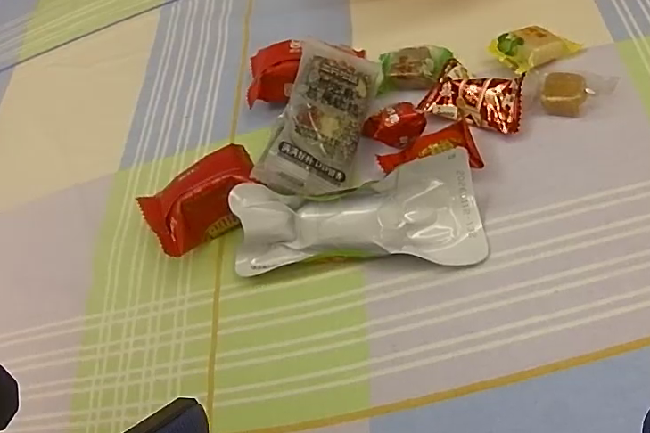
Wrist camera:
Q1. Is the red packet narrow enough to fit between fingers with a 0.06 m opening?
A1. yes

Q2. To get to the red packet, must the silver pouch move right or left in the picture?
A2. left

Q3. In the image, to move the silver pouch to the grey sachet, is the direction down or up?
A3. up

